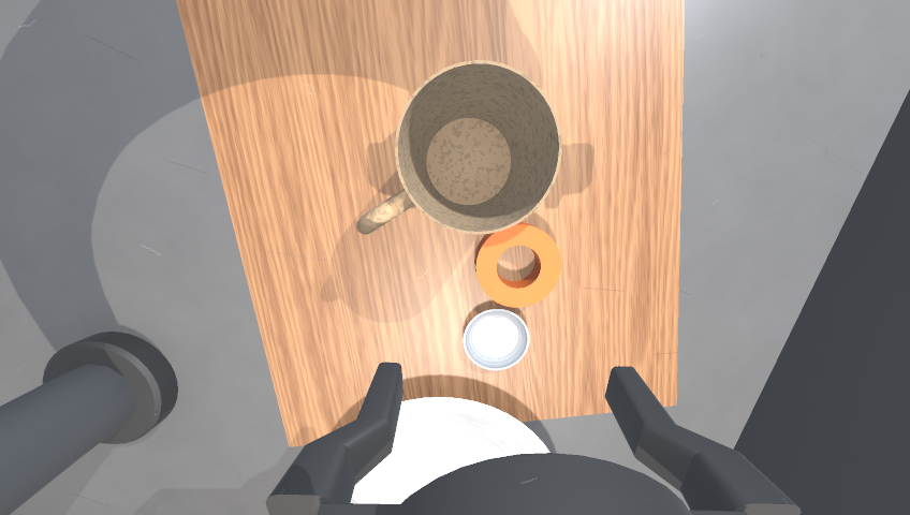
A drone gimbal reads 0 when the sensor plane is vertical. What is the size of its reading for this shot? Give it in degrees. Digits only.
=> 78
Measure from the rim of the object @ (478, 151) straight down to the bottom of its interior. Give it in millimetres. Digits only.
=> 95
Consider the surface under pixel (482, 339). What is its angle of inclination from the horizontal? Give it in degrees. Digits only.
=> 0
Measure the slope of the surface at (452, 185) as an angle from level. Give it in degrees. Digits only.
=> 0
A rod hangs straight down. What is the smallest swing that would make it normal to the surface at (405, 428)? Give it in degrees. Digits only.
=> 23
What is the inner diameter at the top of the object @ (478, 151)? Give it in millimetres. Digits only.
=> 73
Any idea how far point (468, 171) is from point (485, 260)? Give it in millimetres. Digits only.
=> 66
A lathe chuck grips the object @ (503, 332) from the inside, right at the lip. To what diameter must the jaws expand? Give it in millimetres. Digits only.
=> 49
